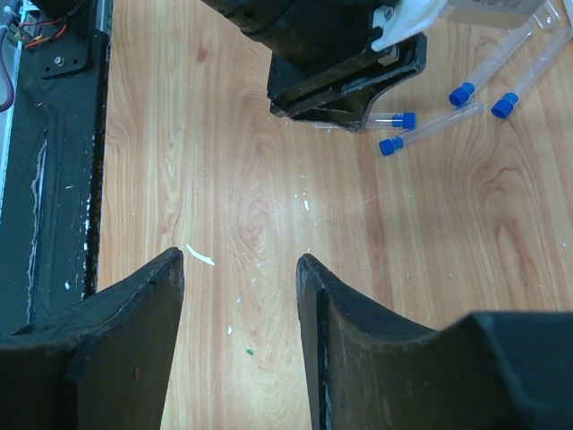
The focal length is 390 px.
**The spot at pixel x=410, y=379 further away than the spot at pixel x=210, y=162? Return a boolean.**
False

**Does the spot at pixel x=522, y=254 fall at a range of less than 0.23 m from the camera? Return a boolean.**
False

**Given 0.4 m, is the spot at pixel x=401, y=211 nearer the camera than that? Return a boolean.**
True

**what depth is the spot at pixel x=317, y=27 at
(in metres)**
0.201 m.

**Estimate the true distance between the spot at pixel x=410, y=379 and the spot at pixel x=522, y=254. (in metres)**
0.289 m.

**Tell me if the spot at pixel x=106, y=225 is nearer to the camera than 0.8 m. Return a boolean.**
True

